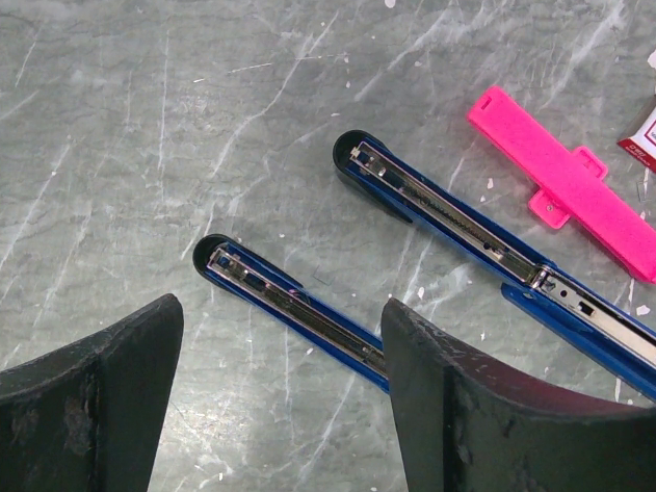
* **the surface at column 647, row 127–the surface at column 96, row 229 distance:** 0.35m
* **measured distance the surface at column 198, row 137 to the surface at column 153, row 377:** 0.20m
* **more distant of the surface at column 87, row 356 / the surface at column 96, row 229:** The surface at column 96, row 229
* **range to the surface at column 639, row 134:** 0.29m
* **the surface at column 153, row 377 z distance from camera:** 0.12m
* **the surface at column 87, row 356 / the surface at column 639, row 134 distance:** 0.33m
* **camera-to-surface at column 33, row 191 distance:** 0.28m
